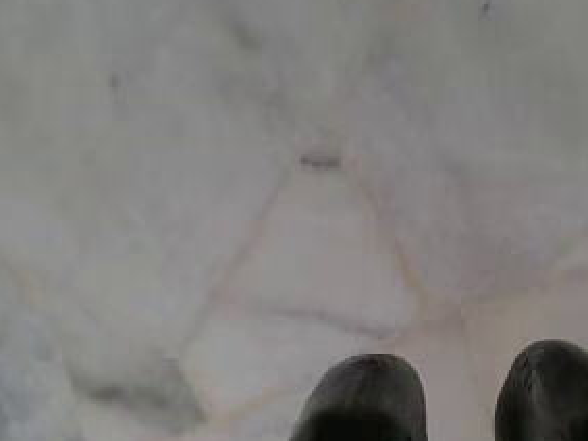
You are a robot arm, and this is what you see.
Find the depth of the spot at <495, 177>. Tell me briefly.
The spot at <495, 177> lies at roughly 688 mm from the camera.

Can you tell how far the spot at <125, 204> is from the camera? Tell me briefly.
Measured from the camera, the spot at <125, 204> is 769 mm away.

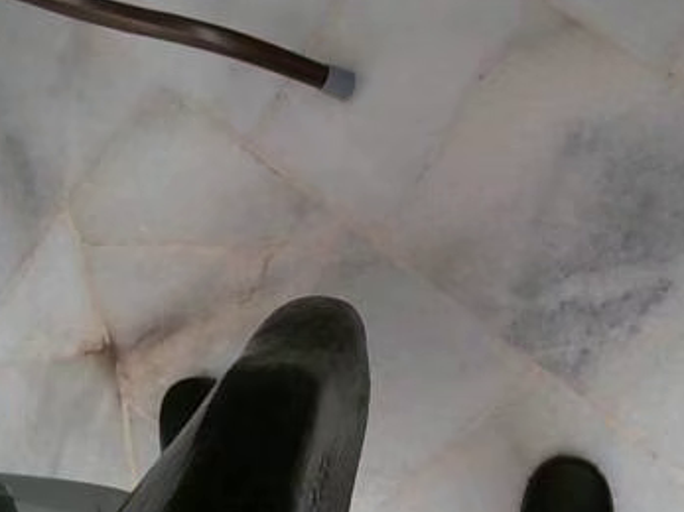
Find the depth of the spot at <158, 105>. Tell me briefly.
The spot at <158, 105> lies at roughly 748 mm from the camera.

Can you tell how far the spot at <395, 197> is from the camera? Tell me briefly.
Measured from the camera, the spot at <395, 197> is 680 mm away.

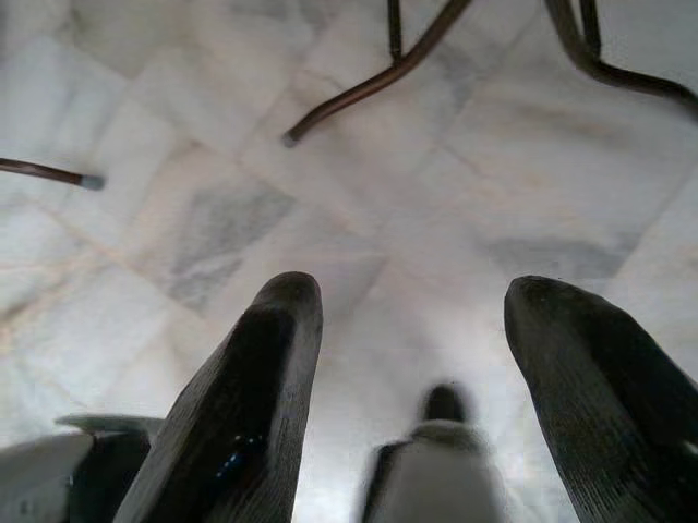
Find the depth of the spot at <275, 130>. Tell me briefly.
The spot at <275, 130> lies at roughly 777 mm from the camera.

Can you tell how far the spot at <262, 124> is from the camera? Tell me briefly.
Measured from the camera, the spot at <262, 124> is 786 mm away.

